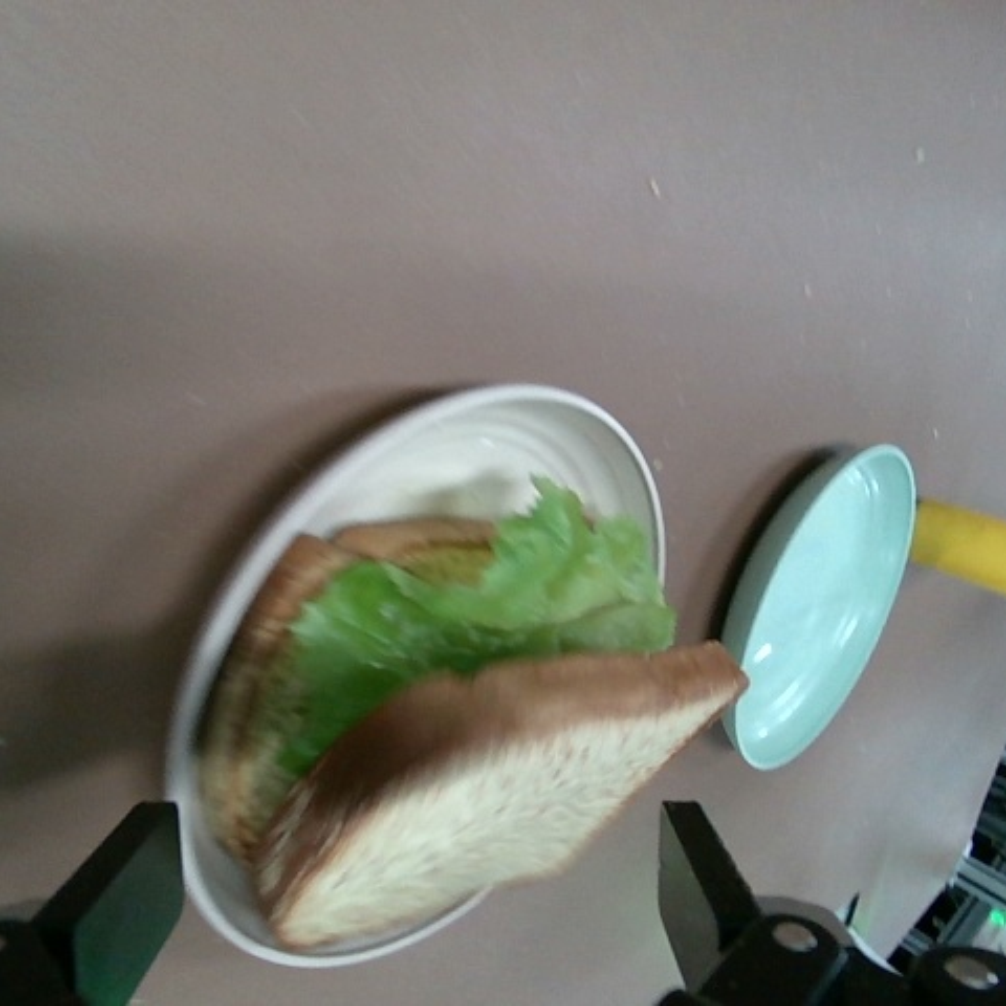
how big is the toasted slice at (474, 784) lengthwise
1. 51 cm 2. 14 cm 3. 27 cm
2
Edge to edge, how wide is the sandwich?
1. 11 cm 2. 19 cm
1
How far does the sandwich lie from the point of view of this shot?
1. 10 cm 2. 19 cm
2
